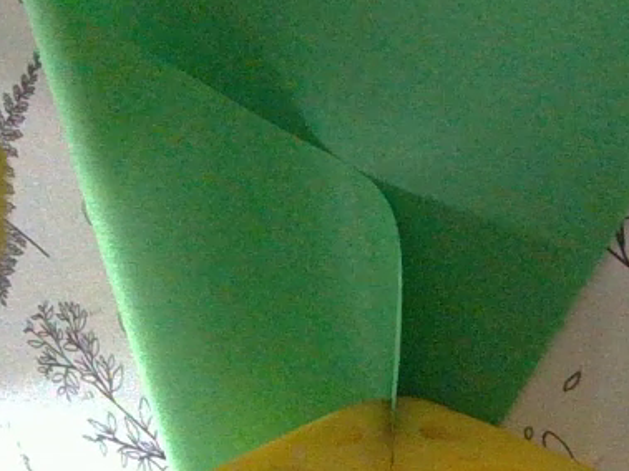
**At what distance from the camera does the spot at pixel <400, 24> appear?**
Approximately 8.5 cm

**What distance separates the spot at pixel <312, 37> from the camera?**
Approximately 9.1 cm

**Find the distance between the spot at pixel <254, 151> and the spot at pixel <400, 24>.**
Approximately 2.9 cm

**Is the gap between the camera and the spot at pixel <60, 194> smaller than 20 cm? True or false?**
True

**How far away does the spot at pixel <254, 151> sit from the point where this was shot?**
Approximately 9.7 cm

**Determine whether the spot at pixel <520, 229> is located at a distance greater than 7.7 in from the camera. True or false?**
False

